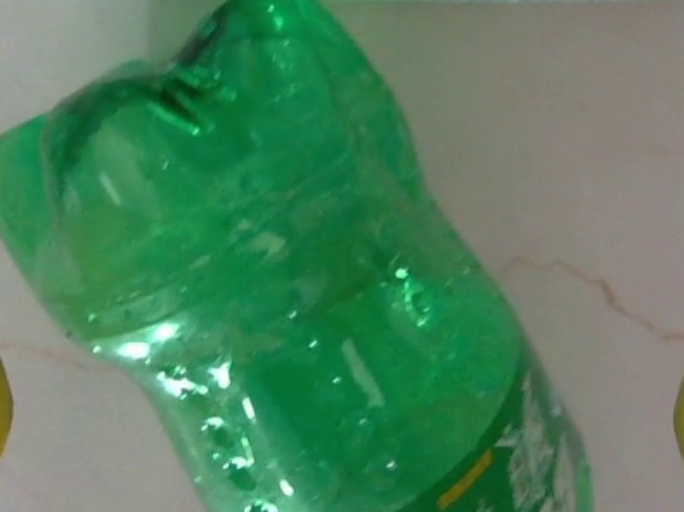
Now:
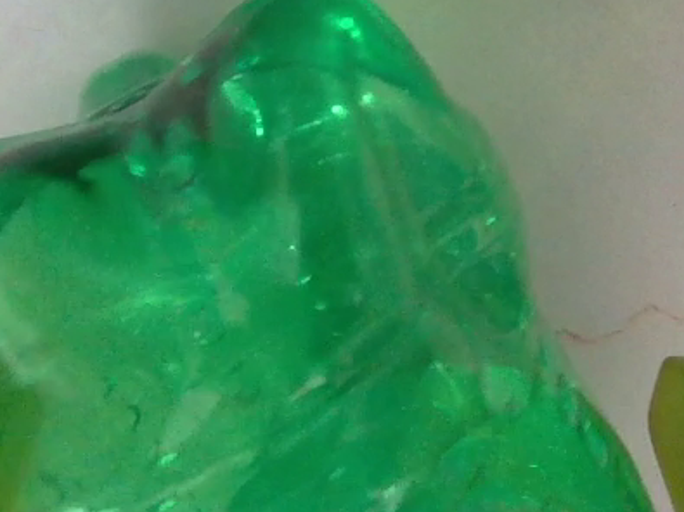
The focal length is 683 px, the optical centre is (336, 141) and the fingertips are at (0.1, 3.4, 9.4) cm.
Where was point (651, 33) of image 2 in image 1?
[493, 51]
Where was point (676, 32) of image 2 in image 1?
[511, 48]
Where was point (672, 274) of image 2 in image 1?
[533, 231]
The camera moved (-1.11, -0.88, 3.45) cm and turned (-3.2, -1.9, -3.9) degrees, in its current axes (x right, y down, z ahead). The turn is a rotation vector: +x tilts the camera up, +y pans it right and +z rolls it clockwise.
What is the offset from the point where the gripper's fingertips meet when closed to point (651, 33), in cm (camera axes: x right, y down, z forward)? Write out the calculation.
In image 1: (493, 51)
Lens distortion: small
With the camera's turn undone = (493, 51) rotated by (3.2, 1.9, 3.9) degrees = (526, 23)
Disparity in x = 526 - 651 = -125 px
Pixels from centre = 526 - 336 = 190 px
Depth = (focal length × move right - pixels from centre × move ahead) / disparity = (683 × (-1.11) - 190 × 3.45) / (-125) = (-758.13 - 655.5) / (-125) = -1413.63 / (-125) = 11.3 cm
Right of the camera = (x - centre x) × depth / focal length = (651 - 336) × 11.3 / 683 = 5.2 cm
Down from the camera = (y - centre y) × depth / focal length = (33 - 141) × 11.3 / 683 = -1.8 cm
Offset = (right, down, depth) - fingertips = (5.2, -1.8, 11.3) - (0.1, 3.4, 9.4) = (5.1, -5.2, 1.9) cm
Between the fingers? no
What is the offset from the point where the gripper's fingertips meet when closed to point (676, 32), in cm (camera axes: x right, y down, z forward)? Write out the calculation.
In image 1: (511, 48)
Lens distortion: small
With the camera's turn undone = (511, 48) rotated by (3.2, 1.9, 3.9) degrees = (544, 21)
Disparity in x = 544 - 676 = -132 px
Pixels from centre = 544 - 336 = 208 px
Depth = (focal length × move right - pixels from centre × move ahead) / disparity = (683 × (-1.11) - 208 × 3.45) / (-132) = (-758.13 - 717.6) / (-132) = -1475.73 / (-132) = 11.2 cm
Right of the camera = (x - centre x) × depth / focal length = (676 - 336) × 11.2 / 683 = 5.6 cm
Down from the camera = (y - centre y) × depth / focal length = (32 - 141) × 11.2 / 683 = -1.8 cm
Offset = (right, down, depth) - fingertips = (5.6, -1.8, 11.2) - (0.1, 3.4, 9.4) = (5.5, -5.2, 1.8) cm
Between the fingers? no
